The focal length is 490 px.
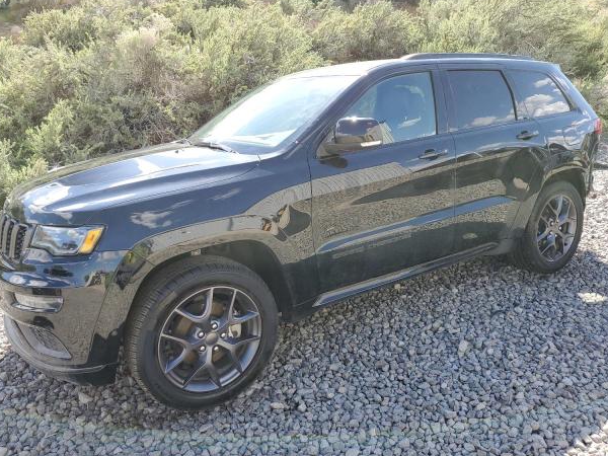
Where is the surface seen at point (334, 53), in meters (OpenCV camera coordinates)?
(0.67, -3.77, 10.59)

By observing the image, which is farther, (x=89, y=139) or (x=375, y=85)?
(x=89, y=139)

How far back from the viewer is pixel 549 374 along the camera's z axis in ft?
9.74

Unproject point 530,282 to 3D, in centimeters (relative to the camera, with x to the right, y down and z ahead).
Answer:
(195, 47, 419)

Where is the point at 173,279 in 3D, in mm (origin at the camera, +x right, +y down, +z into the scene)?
(-667, 262, 2526)

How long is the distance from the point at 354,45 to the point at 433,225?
341 inches

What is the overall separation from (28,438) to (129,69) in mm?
5952

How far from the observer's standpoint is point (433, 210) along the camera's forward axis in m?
3.42

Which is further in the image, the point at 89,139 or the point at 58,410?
the point at 89,139

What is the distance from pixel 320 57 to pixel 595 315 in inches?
281

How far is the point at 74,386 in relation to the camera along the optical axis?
2977 mm

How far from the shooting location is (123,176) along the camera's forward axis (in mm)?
2740

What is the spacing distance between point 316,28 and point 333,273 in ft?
30.5

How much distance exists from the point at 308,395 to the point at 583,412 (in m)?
1.51

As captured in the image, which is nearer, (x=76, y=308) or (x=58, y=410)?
(x=76, y=308)

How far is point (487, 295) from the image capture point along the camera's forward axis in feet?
13.0

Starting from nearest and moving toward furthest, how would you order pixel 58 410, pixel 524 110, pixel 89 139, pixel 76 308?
1. pixel 76 308
2. pixel 58 410
3. pixel 524 110
4. pixel 89 139

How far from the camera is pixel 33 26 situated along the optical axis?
32.4 ft

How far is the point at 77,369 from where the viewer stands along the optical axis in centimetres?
246

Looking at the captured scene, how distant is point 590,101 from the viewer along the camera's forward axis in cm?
1156

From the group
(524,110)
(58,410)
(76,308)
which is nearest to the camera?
(76,308)

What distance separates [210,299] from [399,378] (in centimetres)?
126

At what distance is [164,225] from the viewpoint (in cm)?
246
